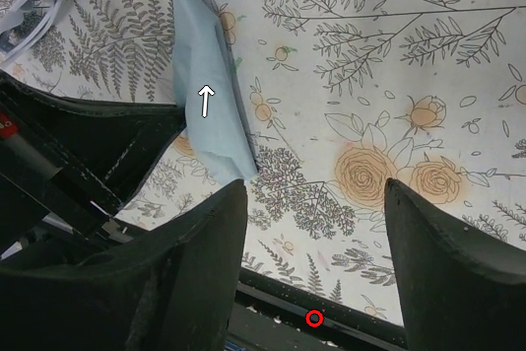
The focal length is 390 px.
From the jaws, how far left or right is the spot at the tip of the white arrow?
7.2 centimetres to the left
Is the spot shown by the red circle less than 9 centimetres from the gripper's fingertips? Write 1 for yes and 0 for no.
0
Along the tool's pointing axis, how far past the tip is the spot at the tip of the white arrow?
11.2 centimetres
